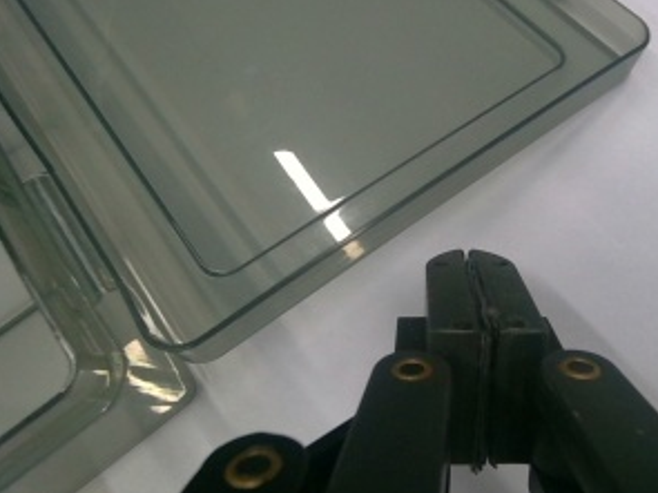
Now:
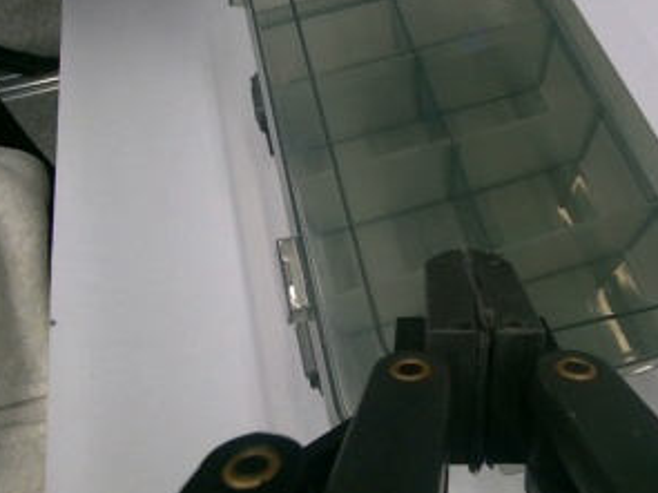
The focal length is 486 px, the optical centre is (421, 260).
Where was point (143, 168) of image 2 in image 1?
out of view
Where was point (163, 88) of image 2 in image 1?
out of view
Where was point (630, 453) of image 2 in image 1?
on the gripper
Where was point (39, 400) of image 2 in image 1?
out of view
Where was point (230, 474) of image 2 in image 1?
on the gripper
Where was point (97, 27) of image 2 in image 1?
out of view
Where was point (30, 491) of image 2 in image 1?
out of view
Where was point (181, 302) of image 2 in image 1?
out of view
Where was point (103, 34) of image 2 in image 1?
out of view
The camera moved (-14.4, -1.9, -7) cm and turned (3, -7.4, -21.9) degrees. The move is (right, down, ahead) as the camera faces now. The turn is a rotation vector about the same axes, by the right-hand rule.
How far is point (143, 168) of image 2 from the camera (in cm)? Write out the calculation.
Same point in image 1: out of view, so can't triangulate
Depth ≈ 23.8 cm
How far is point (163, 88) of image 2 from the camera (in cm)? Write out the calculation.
Same point in image 1: out of view, so can't triangulate
Depth ≈ 25.8 cm
